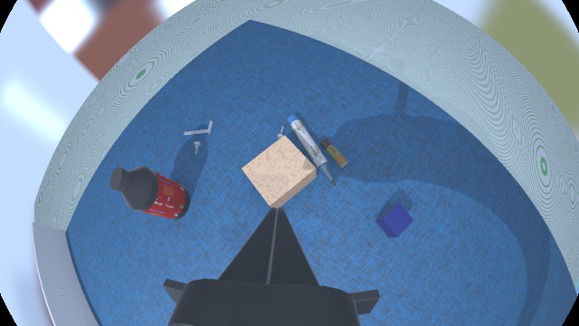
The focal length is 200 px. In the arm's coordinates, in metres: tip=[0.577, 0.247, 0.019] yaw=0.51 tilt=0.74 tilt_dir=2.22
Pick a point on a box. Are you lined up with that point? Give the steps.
Box: pixel (280, 172)
Going straight down, the gripper lands at: (291, 221)
Error right in the image ≈ -0.012 m
Error up in the image ≈ 0.059 m
Image right, in the arm's axes = (cos(yaw), sin(yaw)) = (cos(0.51), sin(0.51)) = (0.873, 0.488)
Image up, in the arm's axes = (-sin(yaw), cos(yaw)) = (-0.488, 0.873)
Move = error right · image right + error up · image up = -0.012 · (0.873, 0.488) + 0.059 · (-0.488, 0.873) = (-0.039, 0.046) m
Goal = tip + move = (0.577, 0.247) + (-0.039, 0.046) = (0.538, 0.293) m
Length of the move = √((-0.039)² + 0.046²) = 0.060 m
Lined up (within 0.02 m)? 0.060 ≥ 0.02, so no
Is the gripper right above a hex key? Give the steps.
Hex key: pixel (201, 131)
Going straight down, the gripper lands at: (291, 221)
Error right in the image ≈ -0.172 m
Error up in the image ≈ 0.155 m
Image right, in the arm's axes = (cos(yaw), sin(yaw)) = (cos(0.51), sin(0.51)) = (0.873, 0.488)
Image up, in the arm's axes = (-sin(yaw), cos(yaw)) = (-0.488, 0.873)
Move = error right · image right + error up · image up = -0.172 · (0.873, 0.488) + 0.155 · (-0.488, 0.873) = (-0.226, 0.051) m
Goal = tip + move = (0.577, 0.247) + (-0.226, 0.051) = (0.351, 0.298) m
Length of the move = √((-0.226)² + 0.051²) = 0.232 m
Lined up (within 0.02 m)? 0.232 ≥ 0.02, so no
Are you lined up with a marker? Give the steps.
Marker: pixel (310, 146)
Going straight down, the gripper lands at: (291, 221)
Error right in the image ≈ 0.028 m
Error up in the image ≈ 0.108 m
Image right, in the arm's axes = (cos(yaw), sin(yaw)) = (cos(0.51), sin(0.51)) = (0.873, 0.488)
Image up, in the arm's axes = (-sin(yaw), cos(yaw)) = (-0.488, 0.873)
Move = error right · image right + error up · image up = 0.028 · (0.873, 0.488) + 0.108 · (-0.488, 0.873) = (-0.028, 0.108) m
Goal = tip + move = (0.577, 0.247) + (-0.028, 0.108) = (0.549, 0.355) m
Length of the move = √((-0.028)² + 0.108²) = 0.112 m
Lined up (within 0.02 m)? 0.112 ≥ 0.02, so no
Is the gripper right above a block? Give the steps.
Block: pixel (394, 220)
Going straight down, the gripper lands at: (291, 221)
Error right in the image ≈ 0.138 m
Error up in the image ≈ -0.008 m
Image right, in the arm's axes = (cos(yaw), sin(yaw)) = (cos(0.51), sin(0.51)) = (0.873, 0.488)
Image up, in the arm's axes = (-sin(yaw), cos(yaw)) = (-0.488, 0.873)
Move = error right · image right + error up · image up = 0.138 · (0.873, 0.488) + (-0.008) · (-0.488, 0.873) = (0.124, 0.060) m
Goal = tip + move = (0.577, 0.247) + (0.124, 0.060) = (0.701, 0.307) m
Length of the move = √(0.124² + 0.060²) = 0.138 m
Lined up (within 0.02 m)? 0.138 ≥ 0.02, so no
